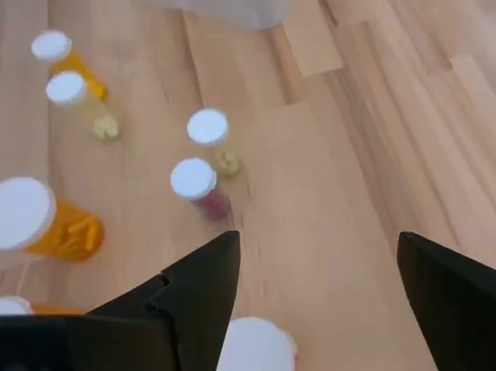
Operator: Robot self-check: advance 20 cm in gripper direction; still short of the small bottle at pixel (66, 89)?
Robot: no
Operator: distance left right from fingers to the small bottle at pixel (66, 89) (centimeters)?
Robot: 17.2 cm to the left
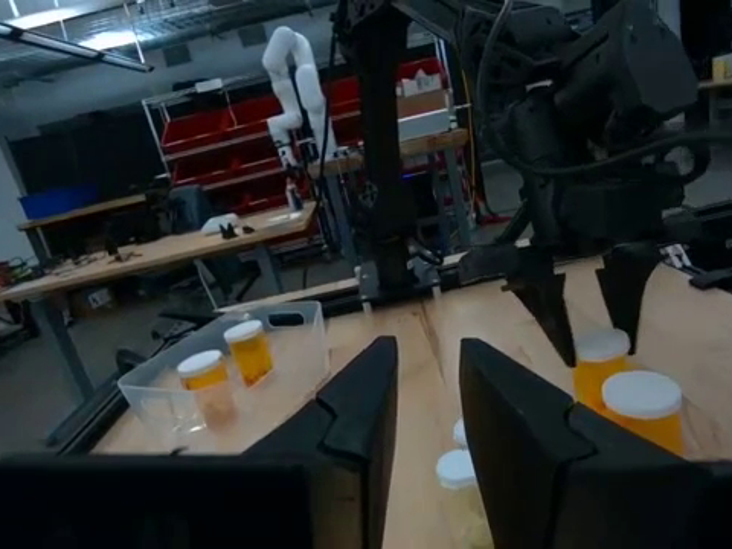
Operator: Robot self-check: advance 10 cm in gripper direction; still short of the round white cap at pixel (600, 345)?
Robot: yes
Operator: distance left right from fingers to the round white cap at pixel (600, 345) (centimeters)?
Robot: 14.7 cm to the right
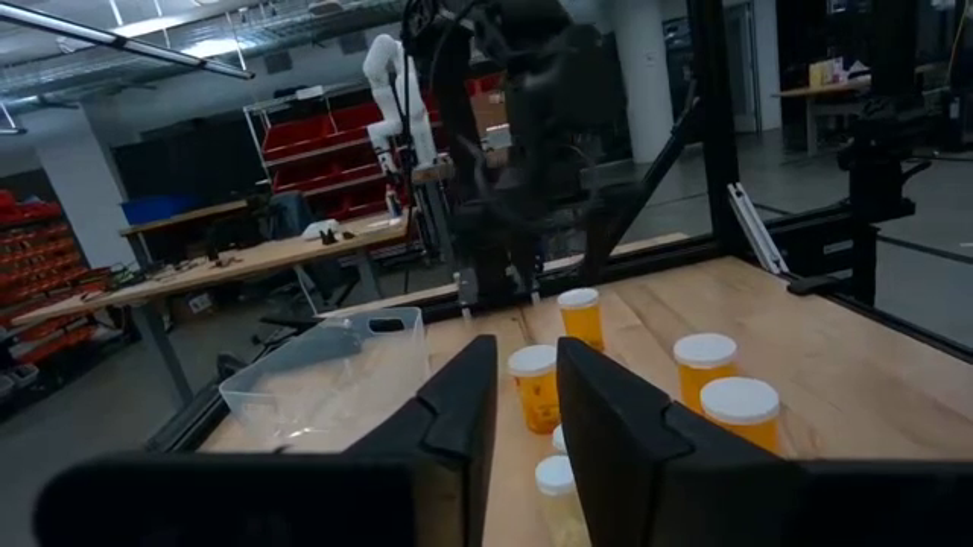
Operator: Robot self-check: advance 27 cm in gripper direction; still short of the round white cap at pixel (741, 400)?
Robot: no
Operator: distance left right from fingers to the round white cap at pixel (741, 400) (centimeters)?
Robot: 14.7 cm to the right
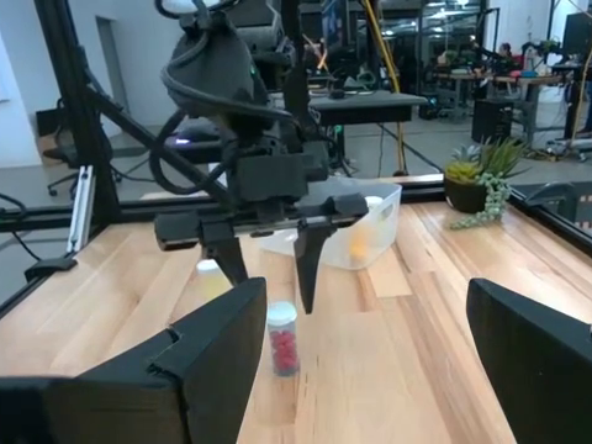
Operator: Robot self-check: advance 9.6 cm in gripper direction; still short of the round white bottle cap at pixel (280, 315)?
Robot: yes
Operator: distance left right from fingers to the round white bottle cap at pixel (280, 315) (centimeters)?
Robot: 5.5 cm to the left
